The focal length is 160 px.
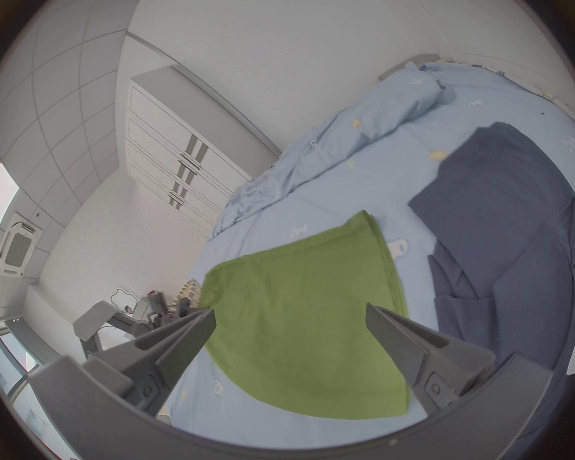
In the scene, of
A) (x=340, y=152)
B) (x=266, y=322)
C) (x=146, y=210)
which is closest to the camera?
(x=266, y=322)

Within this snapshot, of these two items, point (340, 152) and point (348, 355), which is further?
point (340, 152)

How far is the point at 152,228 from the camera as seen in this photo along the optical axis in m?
2.199

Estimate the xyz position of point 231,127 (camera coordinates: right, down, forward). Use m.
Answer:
(-0.529, -0.969, 1.332)

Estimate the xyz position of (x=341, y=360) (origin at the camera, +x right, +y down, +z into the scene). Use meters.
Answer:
(0.062, 0.149, 0.149)

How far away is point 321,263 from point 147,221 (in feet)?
9.938

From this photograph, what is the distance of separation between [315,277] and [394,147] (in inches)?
13.47

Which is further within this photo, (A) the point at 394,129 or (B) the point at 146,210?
(B) the point at 146,210

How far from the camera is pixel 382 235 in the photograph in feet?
0.734

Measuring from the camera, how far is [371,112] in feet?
1.222

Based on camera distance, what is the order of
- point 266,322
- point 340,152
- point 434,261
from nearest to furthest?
1. point 434,261
2. point 266,322
3. point 340,152

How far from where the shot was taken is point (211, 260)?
0.844 meters

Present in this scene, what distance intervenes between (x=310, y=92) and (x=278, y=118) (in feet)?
1.277

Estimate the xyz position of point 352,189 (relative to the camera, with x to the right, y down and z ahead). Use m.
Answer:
(0.146, -0.090, 0.342)

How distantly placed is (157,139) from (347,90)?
1.757 m

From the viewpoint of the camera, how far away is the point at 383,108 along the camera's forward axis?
0.344m

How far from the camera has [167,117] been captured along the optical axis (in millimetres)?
989

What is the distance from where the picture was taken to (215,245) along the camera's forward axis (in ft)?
3.318

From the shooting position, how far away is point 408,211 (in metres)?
0.211

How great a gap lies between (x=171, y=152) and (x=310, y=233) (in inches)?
67.03

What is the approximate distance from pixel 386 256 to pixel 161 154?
2020 millimetres

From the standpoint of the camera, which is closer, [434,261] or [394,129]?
[434,261]

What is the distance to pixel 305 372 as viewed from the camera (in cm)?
16.3
